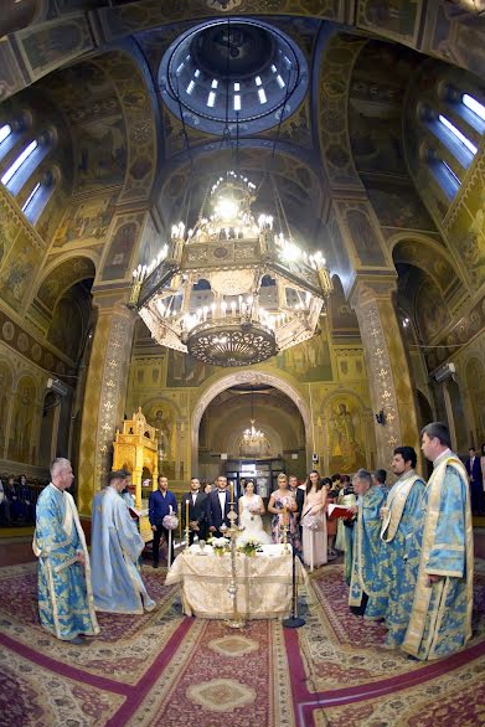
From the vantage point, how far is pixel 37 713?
2.69 metres

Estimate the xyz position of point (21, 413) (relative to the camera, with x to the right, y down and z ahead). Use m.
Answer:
(-6.62, 1.50, 13.47)

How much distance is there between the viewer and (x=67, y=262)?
14.0m

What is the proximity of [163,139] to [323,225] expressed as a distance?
18.8ft

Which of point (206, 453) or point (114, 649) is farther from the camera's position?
point (206, 453)

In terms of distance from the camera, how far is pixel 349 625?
4.71 m

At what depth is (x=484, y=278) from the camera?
1125 cm

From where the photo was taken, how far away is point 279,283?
8.40 meters

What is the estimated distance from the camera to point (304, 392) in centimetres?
1787

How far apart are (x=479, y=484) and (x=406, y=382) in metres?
2.84

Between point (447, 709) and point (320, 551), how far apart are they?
661 cm

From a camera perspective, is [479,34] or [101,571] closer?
[101,571]

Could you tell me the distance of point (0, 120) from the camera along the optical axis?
11292 millimetres

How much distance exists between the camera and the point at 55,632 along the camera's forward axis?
4.09 m

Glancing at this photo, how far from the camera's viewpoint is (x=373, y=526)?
16.4 ft

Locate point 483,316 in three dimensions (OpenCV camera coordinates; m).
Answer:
(6.19, -1.20, 11.61)

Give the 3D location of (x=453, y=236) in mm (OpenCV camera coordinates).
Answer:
(5774, -3485, 12342)

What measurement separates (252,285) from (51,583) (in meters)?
5.64

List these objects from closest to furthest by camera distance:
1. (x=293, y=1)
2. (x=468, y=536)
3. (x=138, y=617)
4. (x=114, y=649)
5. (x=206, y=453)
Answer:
(x=468, y=536), (x=114, y=649), (x=138, y=617), (x=293, y=1), (x=206, y=453)

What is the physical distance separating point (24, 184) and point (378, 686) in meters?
13.8

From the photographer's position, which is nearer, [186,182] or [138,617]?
[138,617]

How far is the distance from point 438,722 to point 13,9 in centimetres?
939

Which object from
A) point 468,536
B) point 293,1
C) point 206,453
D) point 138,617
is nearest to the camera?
point 468,536
